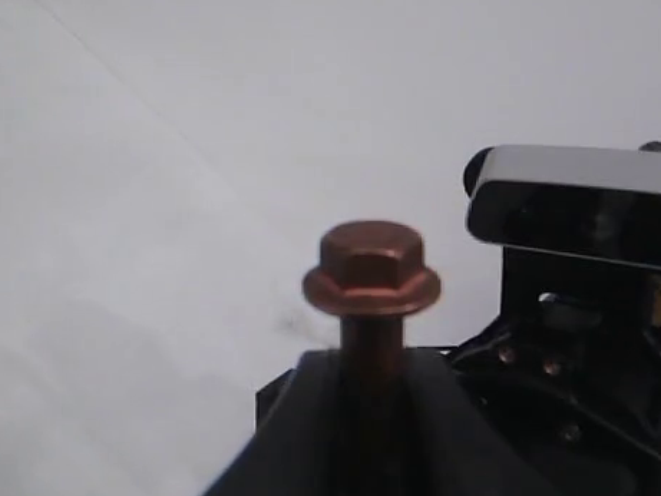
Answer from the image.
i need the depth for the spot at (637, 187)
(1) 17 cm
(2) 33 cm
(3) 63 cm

1

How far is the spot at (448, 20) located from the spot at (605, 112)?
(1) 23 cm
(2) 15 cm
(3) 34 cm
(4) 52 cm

2

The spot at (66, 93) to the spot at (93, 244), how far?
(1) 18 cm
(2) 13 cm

1

